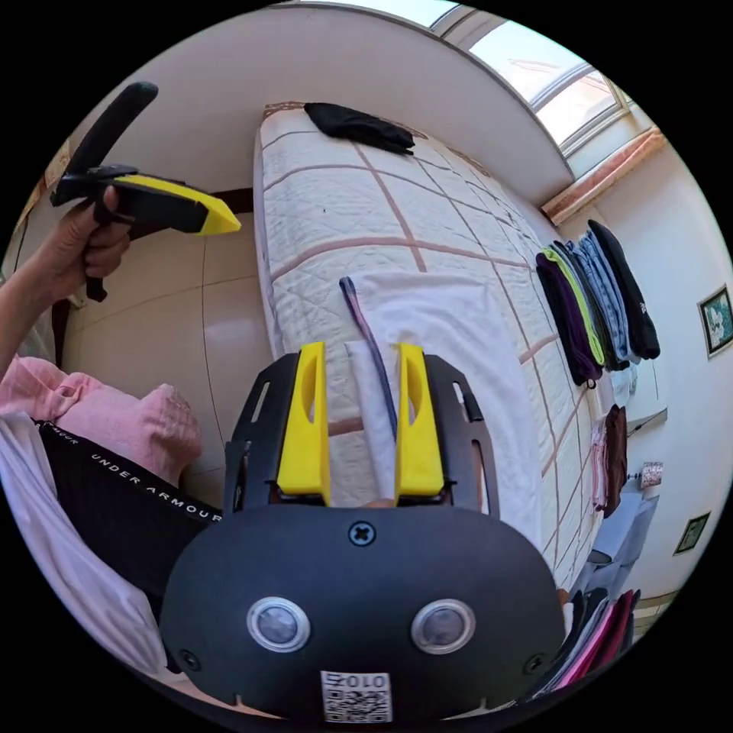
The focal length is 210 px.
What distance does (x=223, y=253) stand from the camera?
0.73m

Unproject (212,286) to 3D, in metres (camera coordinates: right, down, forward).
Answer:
(-0.614, -0.347, 0.687)

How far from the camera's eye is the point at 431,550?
0.135 ft

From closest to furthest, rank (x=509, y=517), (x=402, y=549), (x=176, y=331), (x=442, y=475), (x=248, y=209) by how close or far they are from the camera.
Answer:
(x=402, y=549) < (x=442, y=475) < (x=509, y=517) < (x=176, y=331) < (x=248, y=209)

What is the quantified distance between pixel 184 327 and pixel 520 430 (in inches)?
38.76

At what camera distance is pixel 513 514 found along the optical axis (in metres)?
0.19

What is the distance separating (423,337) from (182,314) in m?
0.89

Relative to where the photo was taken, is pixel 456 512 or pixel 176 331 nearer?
pixel 456 512

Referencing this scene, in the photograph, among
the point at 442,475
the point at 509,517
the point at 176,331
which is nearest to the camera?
the point at 442,475

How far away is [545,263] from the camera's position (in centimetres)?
42.6

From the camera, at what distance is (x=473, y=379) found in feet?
0.71

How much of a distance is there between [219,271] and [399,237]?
844 millimetres

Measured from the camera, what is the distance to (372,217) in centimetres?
24.3

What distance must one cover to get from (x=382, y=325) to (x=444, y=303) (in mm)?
91

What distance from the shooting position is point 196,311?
644 millimetres

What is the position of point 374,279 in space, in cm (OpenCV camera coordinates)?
(0.9, -9.7, 20.7)

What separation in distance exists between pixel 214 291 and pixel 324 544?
94.7 centimetres

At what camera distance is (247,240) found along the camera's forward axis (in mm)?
792

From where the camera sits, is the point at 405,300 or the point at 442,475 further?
the point at 405,300

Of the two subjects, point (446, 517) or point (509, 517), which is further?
point (509, 517)

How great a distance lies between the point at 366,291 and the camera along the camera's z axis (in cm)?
20.2

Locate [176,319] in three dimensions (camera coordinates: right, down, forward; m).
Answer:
(-0.718, -0.205, 0.608)

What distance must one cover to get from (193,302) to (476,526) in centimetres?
97.5
